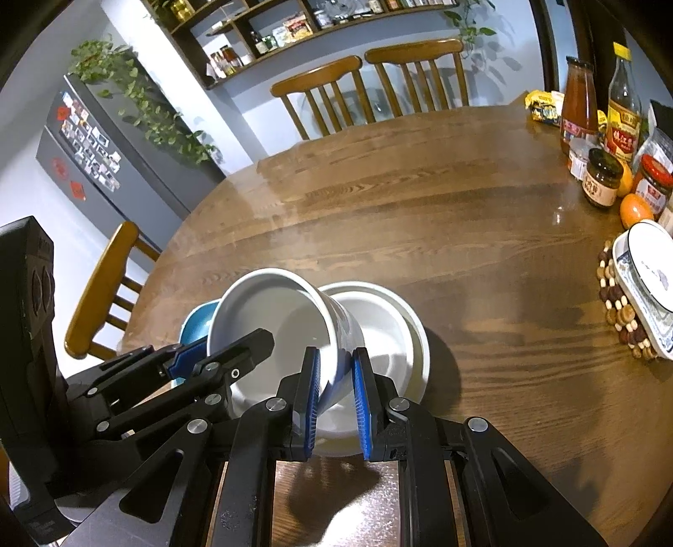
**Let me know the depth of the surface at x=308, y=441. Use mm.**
approx. 66 millimeters

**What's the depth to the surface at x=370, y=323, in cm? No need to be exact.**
approx. 19 centimeters

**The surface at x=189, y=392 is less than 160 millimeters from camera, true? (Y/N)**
Y

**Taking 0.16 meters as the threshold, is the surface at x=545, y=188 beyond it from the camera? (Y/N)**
Y

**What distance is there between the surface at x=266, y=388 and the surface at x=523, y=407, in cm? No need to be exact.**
approx. 19 centimeters

